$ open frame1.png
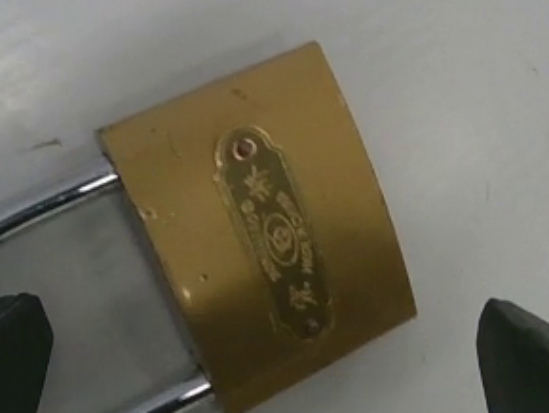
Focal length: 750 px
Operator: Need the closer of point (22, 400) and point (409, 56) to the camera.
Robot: Point (22, 400)
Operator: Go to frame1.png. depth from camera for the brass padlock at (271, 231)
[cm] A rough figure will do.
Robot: 15 centimetres
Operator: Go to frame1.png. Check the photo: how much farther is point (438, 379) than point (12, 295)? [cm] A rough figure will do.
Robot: 5 centimetres
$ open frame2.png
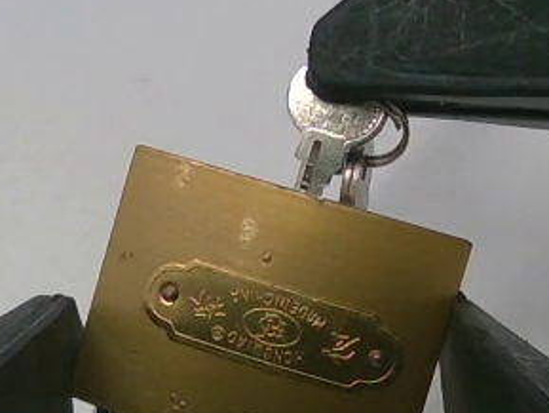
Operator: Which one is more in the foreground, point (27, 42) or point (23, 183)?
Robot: Point (23, 183)
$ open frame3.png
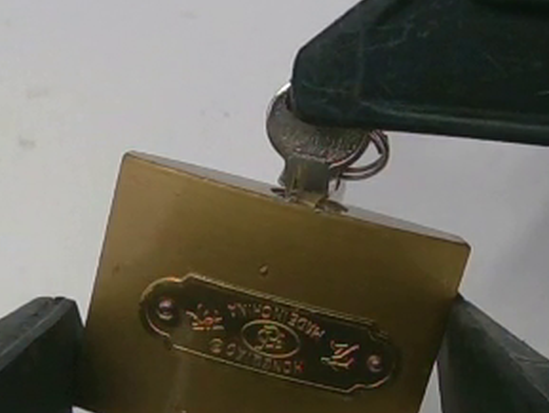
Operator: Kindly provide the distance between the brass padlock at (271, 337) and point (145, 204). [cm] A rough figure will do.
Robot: 3 centimetres
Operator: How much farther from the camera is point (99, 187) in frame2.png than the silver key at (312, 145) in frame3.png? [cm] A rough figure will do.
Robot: 21 centimetres
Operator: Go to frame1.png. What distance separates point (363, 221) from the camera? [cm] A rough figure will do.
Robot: 16 centimetres
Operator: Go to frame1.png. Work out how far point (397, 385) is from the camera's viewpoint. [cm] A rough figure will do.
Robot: 19 centimetres
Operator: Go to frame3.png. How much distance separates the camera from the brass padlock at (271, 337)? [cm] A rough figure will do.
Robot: 14 centimetres
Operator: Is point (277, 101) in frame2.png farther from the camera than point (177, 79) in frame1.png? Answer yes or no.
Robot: Yes
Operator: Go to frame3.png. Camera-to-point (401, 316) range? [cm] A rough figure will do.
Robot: 13 centimetres
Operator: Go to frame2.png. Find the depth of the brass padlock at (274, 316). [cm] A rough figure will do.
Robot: 13 centimetres
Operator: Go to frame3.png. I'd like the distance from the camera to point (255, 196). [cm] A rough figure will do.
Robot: 13 centimetres
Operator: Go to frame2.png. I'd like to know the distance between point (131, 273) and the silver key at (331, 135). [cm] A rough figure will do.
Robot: 4 centimetres
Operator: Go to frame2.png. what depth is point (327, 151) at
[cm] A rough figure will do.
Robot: 14 centimetres
